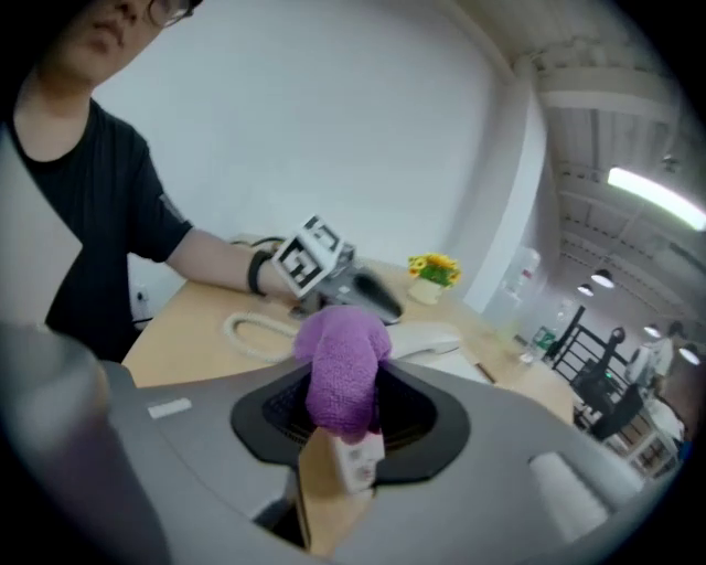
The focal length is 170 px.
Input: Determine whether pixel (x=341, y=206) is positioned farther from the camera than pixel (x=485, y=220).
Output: no
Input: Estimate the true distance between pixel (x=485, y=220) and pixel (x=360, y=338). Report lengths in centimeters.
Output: 128.0
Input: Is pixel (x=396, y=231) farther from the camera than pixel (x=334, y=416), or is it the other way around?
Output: pixel (x=396, y=231)
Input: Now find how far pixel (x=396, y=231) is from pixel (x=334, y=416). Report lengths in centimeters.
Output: 94.1
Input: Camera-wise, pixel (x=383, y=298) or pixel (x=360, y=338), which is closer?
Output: pixel (x=360, y=338)
